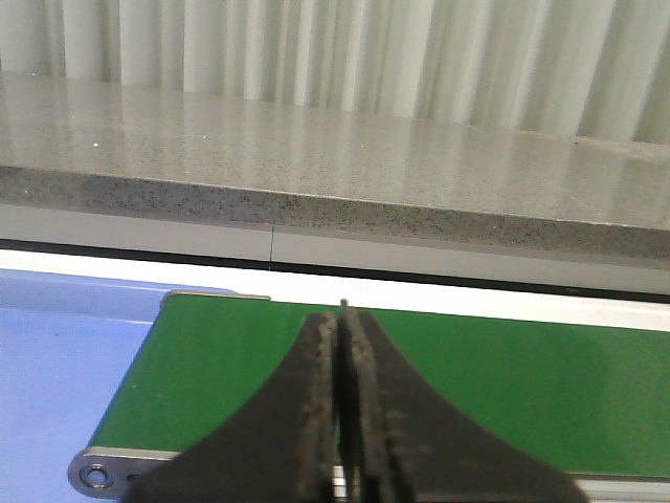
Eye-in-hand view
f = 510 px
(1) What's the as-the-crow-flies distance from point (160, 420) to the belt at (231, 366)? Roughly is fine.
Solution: 56 mm
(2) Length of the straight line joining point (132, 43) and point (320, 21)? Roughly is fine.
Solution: 400 mm
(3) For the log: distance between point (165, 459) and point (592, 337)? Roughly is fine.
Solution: 313 mm
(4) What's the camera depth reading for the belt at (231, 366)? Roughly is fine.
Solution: 314 mm
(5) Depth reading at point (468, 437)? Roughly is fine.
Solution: 69 mm
